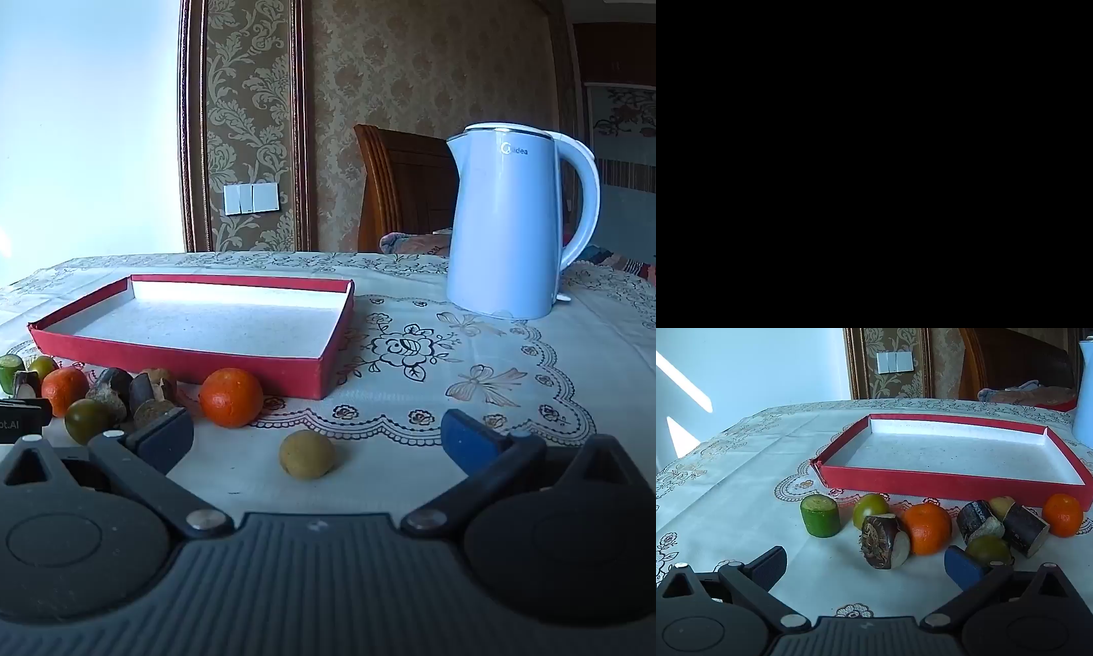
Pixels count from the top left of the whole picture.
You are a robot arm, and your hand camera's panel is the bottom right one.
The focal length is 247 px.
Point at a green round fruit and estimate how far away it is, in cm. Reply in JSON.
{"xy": [870, 508], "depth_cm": 20.1}
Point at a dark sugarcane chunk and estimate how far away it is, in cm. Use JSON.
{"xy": [883, 542], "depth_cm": 16.3}
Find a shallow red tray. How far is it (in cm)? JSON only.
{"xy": [954, 484], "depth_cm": 22.8}
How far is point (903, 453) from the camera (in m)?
0.346
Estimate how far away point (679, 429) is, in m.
0.741
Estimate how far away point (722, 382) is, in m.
0.755
